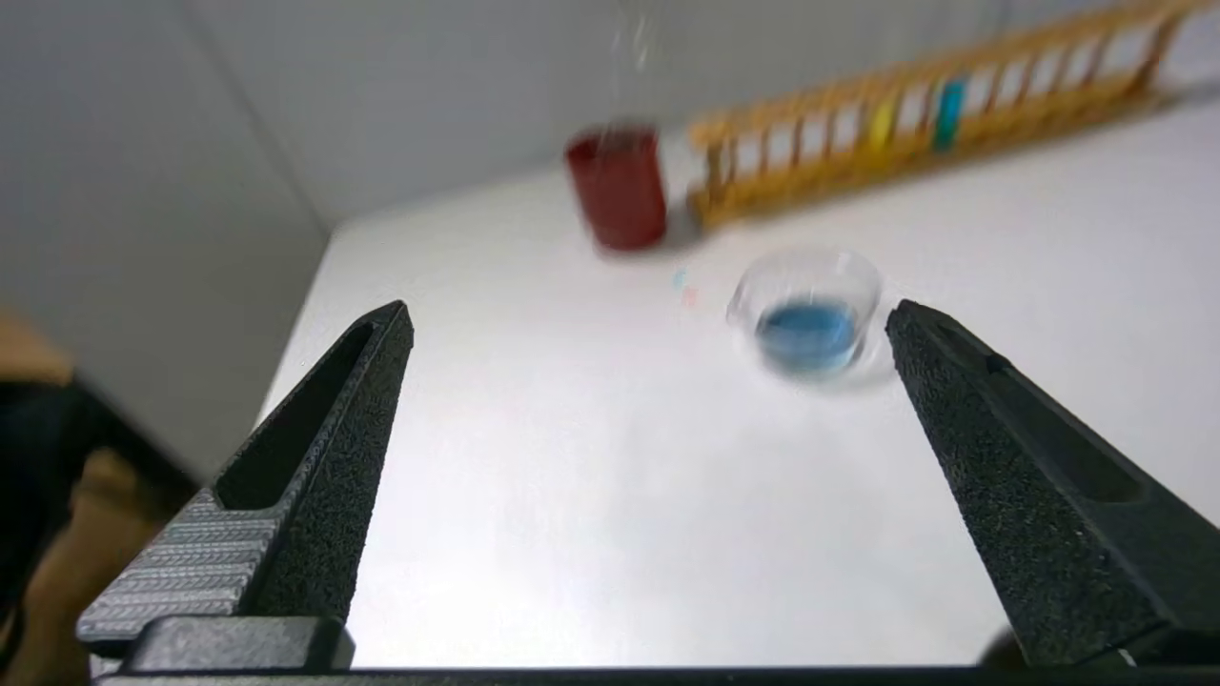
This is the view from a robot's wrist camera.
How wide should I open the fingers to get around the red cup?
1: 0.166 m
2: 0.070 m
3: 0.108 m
2
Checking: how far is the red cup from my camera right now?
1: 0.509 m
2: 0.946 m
1
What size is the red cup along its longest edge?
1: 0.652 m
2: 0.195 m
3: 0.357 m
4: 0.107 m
4
